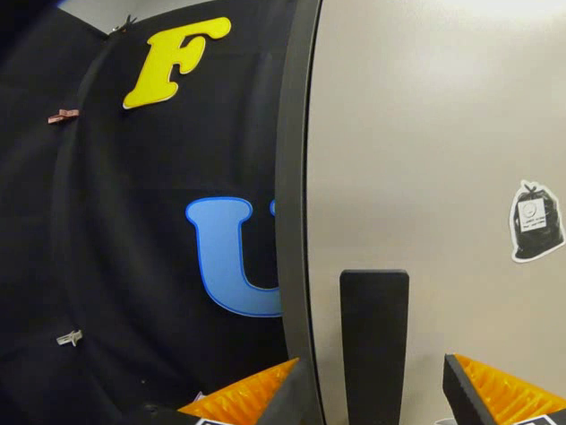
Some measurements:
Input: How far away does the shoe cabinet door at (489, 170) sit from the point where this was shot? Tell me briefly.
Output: Roughly 0.128 m from the viewpoint.
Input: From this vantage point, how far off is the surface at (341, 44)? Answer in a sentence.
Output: Its depth is about 0.143 m.
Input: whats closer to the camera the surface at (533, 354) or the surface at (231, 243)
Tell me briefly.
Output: Closer: the surface at (533, 354)
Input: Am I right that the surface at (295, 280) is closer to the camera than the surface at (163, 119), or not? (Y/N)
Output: Y
